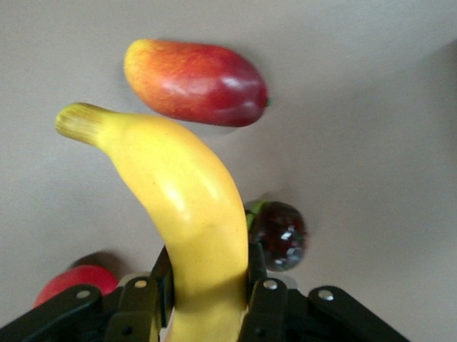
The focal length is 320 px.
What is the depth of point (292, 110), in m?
0.297
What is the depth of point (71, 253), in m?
0.321
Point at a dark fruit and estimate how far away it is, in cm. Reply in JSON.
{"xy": [275, 224], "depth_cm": 27.0}
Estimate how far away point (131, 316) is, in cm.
9.1
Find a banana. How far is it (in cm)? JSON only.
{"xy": [182, 183], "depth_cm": 12.3}
